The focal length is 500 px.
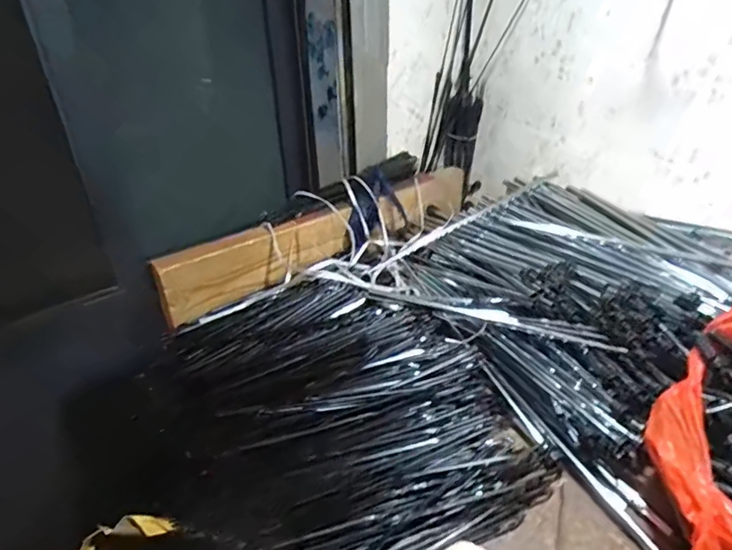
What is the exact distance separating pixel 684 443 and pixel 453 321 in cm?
30.3

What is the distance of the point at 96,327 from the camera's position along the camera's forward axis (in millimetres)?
1002

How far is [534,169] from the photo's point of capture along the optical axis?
91.4 centimetres

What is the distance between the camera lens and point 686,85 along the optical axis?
0.67 metres

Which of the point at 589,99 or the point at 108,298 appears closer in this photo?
the point at 589,99

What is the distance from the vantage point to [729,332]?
1.703ft

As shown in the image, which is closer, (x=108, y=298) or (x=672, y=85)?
(x=672, y=85)

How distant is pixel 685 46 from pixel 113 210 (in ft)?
3.32

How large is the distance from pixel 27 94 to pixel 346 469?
496mm

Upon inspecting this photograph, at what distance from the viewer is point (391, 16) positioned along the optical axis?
30.79 inches

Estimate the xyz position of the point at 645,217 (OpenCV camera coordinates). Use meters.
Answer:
(0.418, -0.086, 0.749)

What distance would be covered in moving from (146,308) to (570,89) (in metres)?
0.87

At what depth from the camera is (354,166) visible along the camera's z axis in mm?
859

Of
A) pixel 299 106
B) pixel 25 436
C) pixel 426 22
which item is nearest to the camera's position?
pixel 426 22

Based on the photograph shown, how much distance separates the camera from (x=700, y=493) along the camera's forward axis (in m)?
0.41

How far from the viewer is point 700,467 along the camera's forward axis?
42.3cm

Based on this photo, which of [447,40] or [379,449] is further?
[447,40]

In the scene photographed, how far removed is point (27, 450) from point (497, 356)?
1303 millimetres

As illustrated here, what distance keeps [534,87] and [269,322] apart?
23.03 inches

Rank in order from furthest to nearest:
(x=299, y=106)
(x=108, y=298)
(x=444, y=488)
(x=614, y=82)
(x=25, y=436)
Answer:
(x=25, y=436) → (x=299, y=106) → (x=108, y=298) → (x=614, y=82) → (x=444, y=488)

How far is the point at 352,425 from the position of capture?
547mm

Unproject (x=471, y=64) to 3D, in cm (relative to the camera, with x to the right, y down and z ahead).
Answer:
(18.6, -37.3, 88.8)

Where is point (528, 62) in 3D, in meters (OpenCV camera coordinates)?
(0.269, -0.351, 0.829)
